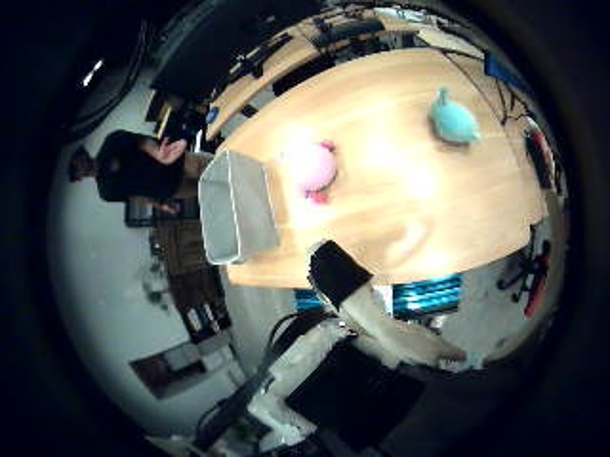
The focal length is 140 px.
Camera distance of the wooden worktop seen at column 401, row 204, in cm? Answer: 30.0 centimetres
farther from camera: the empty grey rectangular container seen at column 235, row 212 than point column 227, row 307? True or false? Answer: false
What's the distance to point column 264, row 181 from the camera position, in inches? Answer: 19.0 inches
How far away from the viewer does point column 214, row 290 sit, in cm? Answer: 203.0 centimetres
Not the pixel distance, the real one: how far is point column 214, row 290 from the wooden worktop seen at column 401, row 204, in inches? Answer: 106.8 inches
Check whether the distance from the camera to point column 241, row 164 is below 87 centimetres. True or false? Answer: true
